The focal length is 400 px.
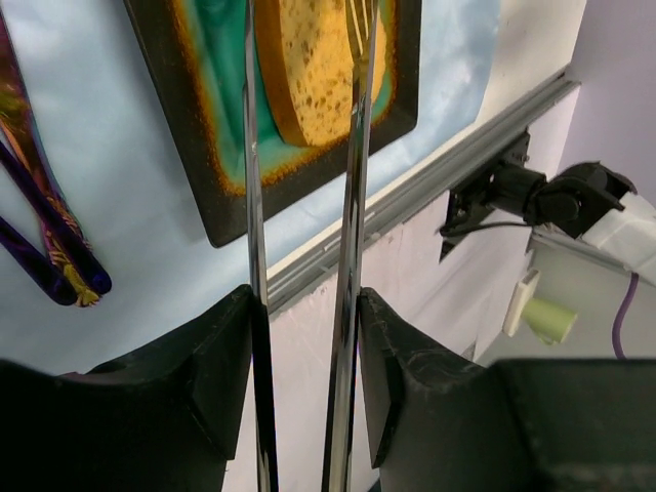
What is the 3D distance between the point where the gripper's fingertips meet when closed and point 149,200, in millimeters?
127

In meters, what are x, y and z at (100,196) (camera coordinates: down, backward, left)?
(-0.028, -0.207, 0.114)

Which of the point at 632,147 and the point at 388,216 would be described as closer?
the point at 388,216

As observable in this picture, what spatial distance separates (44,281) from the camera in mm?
202

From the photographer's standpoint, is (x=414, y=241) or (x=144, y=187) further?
(x=414, y=241)

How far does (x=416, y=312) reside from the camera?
57.4cm

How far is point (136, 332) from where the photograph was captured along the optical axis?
0.255 metres

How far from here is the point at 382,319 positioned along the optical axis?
0.106 meters

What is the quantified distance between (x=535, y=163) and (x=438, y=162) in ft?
1.061

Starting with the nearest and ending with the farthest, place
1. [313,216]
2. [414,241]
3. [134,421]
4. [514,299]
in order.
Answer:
1. [134,421]
2. [313,216]
3. [414,241]
4. [514,299]

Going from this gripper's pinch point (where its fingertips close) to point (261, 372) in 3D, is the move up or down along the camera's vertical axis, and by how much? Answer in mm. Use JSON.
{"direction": "down", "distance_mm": 27}

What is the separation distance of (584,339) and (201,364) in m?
1.033

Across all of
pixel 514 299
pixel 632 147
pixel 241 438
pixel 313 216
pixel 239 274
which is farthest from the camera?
pixel 514 299

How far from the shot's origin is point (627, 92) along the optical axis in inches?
24.59

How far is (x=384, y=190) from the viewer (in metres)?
0.387

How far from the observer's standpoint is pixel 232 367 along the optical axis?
11.5cm

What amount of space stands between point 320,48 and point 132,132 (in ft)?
0.365

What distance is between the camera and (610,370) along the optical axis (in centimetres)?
3.3

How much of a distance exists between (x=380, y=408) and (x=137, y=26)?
0.572ft

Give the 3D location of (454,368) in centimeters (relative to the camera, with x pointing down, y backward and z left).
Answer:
(2.2, -7.3, -2.4)

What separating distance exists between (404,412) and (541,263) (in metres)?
0.944

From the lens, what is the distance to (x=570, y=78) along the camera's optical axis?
2.101 ft

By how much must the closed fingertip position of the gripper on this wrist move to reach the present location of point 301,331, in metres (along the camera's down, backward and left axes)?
(0.061, -0.237, 0.012)

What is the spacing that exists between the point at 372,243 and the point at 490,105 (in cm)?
23.0

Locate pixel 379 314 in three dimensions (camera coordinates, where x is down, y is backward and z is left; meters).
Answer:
(0.018, -0.111, -0.016)

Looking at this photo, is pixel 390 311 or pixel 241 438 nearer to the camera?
pixel 390 311

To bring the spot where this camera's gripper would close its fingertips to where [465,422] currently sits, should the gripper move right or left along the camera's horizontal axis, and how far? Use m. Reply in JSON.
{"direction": "right", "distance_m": 0.023}
